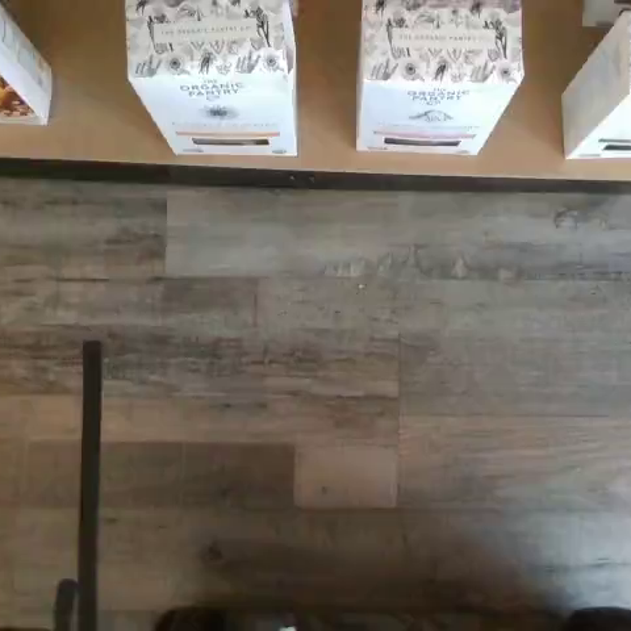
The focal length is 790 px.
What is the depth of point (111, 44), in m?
0.781
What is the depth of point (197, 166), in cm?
78.2
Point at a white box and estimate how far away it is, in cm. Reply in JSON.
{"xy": [442, 72], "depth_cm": 59.9}
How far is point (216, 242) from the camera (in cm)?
83.8
